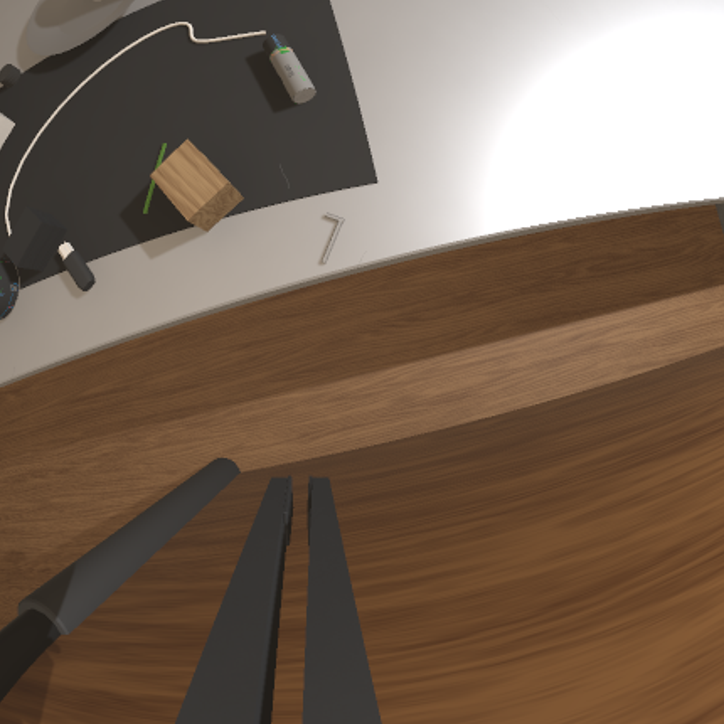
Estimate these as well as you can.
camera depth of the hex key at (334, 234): 0.323 metres
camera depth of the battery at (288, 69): 0.298 metres
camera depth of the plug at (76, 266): 0.324 metres
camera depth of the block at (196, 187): 0.289 metres
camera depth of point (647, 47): 0.301 metres
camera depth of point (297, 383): 0.992 metres
